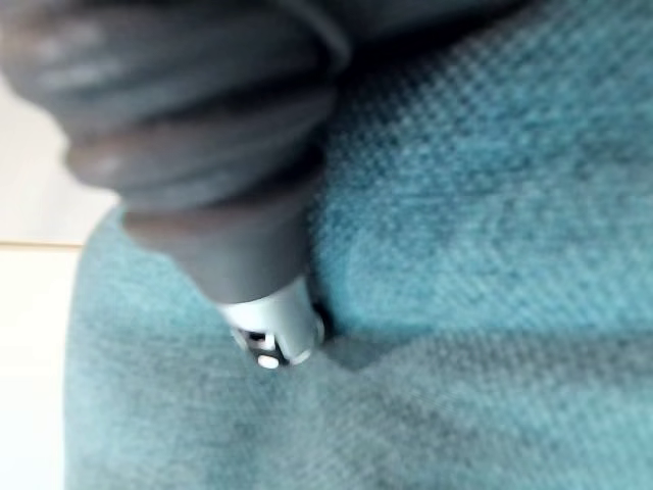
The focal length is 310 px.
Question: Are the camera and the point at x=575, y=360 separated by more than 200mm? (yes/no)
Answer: no

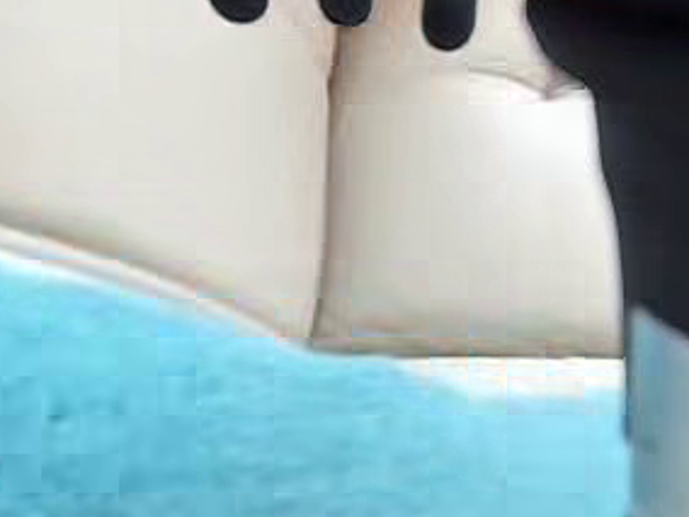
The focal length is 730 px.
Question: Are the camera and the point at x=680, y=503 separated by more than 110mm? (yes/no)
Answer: no

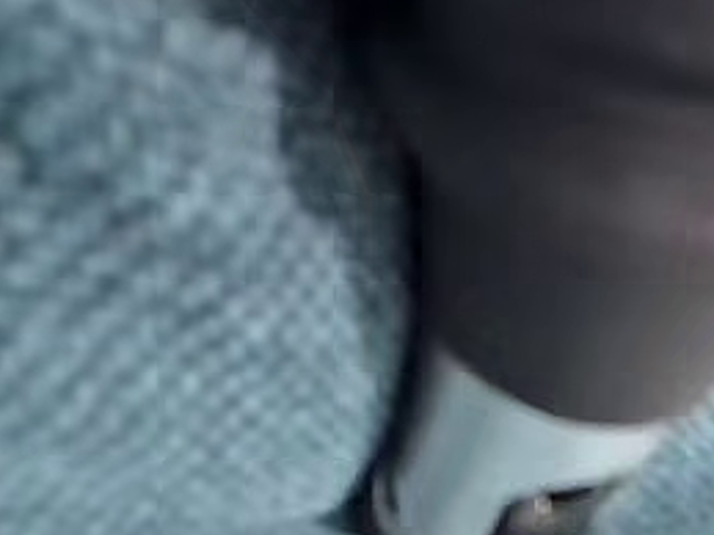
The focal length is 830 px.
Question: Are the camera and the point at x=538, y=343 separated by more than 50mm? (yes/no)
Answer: yes

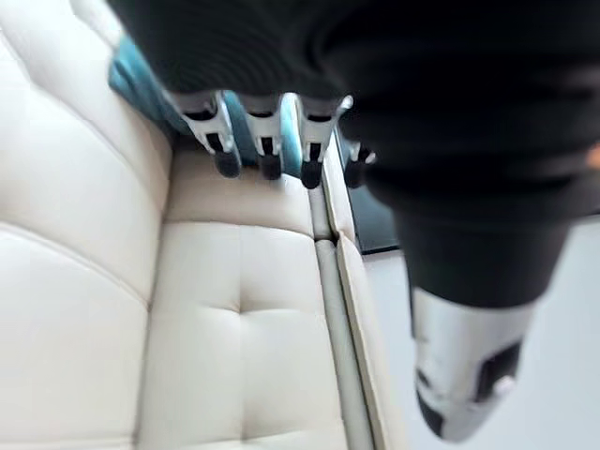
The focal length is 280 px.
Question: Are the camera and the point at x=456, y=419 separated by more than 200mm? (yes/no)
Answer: no

